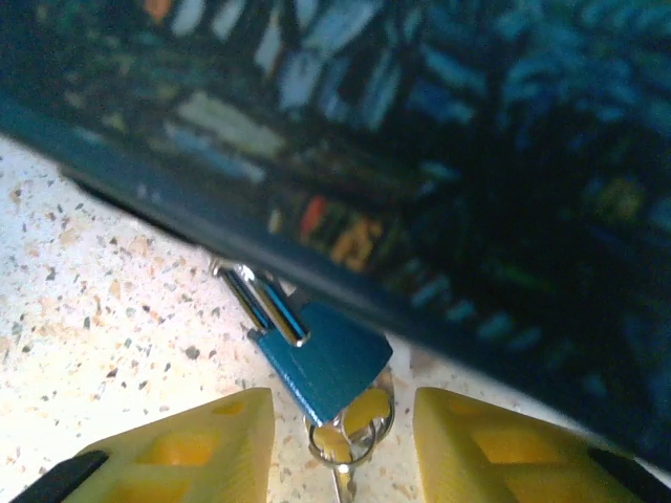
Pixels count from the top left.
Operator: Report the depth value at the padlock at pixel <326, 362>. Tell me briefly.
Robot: The padlock at pixel <326, 362> lies at roughly 8.7 centimeters from the camera.
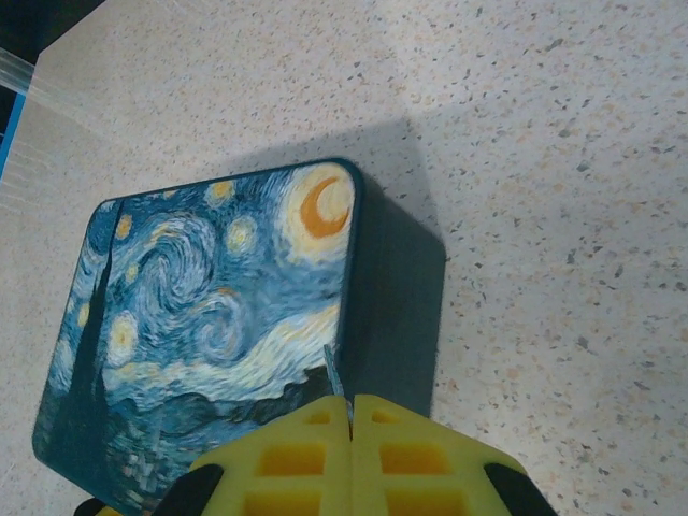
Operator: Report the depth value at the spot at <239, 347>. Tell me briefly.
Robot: The spot at <239, 347> lies at roughly 13.3 centimeters from the camera.
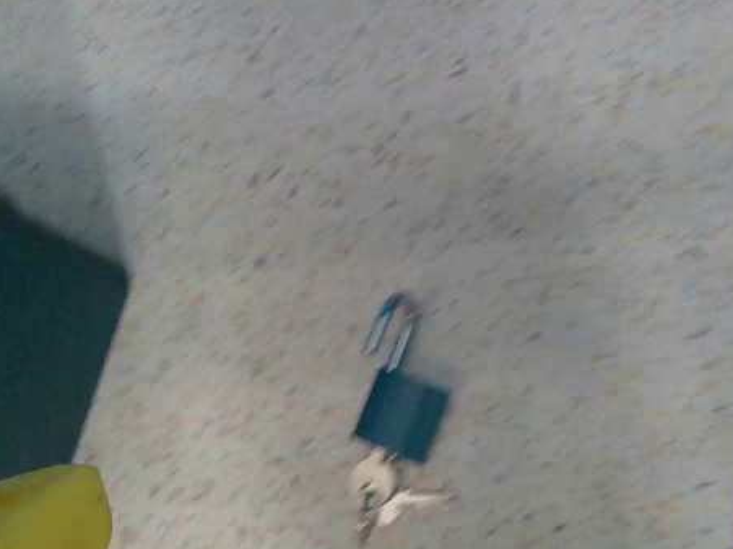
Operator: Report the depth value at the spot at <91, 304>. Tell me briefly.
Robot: The spot at <91, 304> lies at roughly 21.8 centimeters from the camera.
